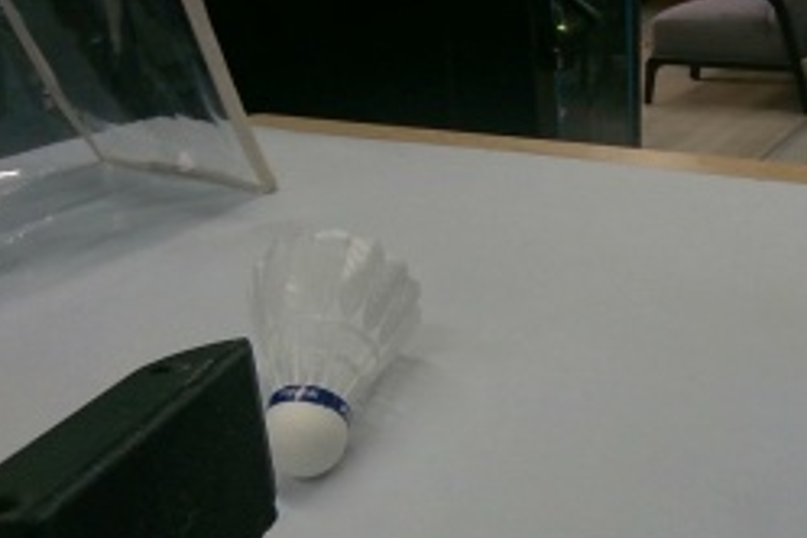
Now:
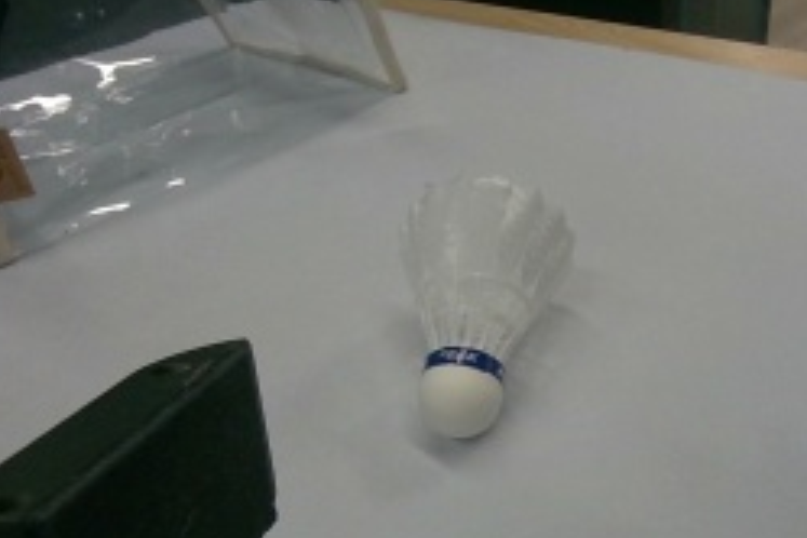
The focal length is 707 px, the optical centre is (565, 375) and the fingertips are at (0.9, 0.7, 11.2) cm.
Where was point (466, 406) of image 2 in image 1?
[309, 441]
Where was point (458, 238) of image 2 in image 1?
[299, 286]
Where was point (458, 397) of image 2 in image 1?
[300, 431]
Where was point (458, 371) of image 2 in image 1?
[299, 406]
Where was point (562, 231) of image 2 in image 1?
[405, 280]
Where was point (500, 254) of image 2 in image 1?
[341, 298]
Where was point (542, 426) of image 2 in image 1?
[391, 465]
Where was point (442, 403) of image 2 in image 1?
[284, 439]
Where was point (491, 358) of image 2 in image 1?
[335, 396]
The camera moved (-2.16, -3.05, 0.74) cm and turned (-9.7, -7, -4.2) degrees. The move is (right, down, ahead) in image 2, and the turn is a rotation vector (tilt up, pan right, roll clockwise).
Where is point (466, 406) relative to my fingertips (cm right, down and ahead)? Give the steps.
Match in image 1: (309, 441)
Lens distortion: small
With the camera's turn undone = (309, 441) rotated by (9.7, 7, 4.2) degrees = (403, 306)
Disparity in y = 306 - 406 = -100 px
Pixels from centre = 306 - 375 = -69 px
Depth = (focal length × move down - pixels from centre × move ahead) / disparity = (707 × (-3.05) - (-69) × 0.74) / (-100) = (-2156.35 - (-51.06)) / (-100) = -2105.29 / (-100) = 21.1 cm
Right of the camera = (x - centre x) × depth / focal length = (466 - 565) × 21.1 / 707 = -3.0 cm
Down from the camera = (y - centre y) × depth / focal length = (406 - 375) × 21.1 / 707 = 0.9 cm
Offset = (right, down, depth) - fingertips = (-3.0, 0.9, 21.1) - (0.9, 0.7, 11.2) = (-3.9, 0.2, 9.9) cm
Between the fingers? no
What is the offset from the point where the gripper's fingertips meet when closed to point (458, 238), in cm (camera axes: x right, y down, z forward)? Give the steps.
Match in image 1: (299, 286)
Lens distortion: small
With the camera's turn undone = (299, 286) rotated by (9.7, 7, 4.2) degrees = (397, 150)
Disparity in y = 150 - 238 = -88 px
Pixels from centre = 150 - 375 = -225 px
Depth = (focal length × move down - pixels from centre × move ahead) / disparity = (707 × (-3.05) - (-225) × 0.74) / (-88) = (-2156.35 - (-166.5)) / (-88) = -1989.85 / (-88) = 22.6 cm
Right of the camera = (x - centre x) × depth / focal length = (458 - 565) × 22.6 / 707 = -3.4 cm
Down from the camera = (y - centre y) × depth / focal length = (238 - 375) × 22.6 / 707 = -4.4 cm
Offset = (right, down, depth) - fingertips = (-3.4, -4.4, 22.6) - (0.9, 0.7, 11.2) = (-4.3, -5.1, 11.4) cm
Between the fingers? no
